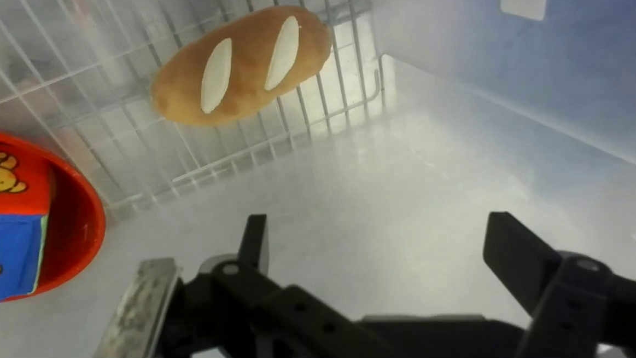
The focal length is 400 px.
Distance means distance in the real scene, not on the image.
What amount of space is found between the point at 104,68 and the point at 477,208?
286 mm

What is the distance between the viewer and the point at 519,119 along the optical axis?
0.250 m

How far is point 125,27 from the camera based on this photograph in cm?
27.5

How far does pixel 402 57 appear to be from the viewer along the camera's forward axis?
0.315m

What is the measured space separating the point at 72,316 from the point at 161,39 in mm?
213

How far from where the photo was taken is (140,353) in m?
0.081

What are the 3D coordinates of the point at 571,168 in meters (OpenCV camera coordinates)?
(0.142, -0.006, 0.229)

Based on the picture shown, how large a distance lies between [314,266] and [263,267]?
0.152m

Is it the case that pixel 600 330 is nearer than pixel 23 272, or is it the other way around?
pixel 600 330

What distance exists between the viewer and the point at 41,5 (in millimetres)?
253

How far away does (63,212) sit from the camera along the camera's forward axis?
0.967 feet

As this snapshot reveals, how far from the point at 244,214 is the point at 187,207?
0.058 meters

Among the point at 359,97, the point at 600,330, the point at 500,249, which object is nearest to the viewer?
the point at 600,330

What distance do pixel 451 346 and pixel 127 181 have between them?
12.47 inches

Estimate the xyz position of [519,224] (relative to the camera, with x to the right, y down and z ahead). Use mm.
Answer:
(72, 16, 145)

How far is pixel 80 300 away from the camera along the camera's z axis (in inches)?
11.80

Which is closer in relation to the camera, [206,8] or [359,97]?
[206,8]

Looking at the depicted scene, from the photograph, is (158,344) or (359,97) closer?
(158,344)

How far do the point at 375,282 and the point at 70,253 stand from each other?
0.739ft

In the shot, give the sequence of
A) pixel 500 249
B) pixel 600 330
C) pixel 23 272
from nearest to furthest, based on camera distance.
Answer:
pixel 600 330
pixel 500 249
pixel 23 272

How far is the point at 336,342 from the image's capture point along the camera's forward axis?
3.09 inches

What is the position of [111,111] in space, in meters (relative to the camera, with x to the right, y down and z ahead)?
(-0.157, -0.051, 0.304)

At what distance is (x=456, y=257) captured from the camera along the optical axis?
0.877 feet
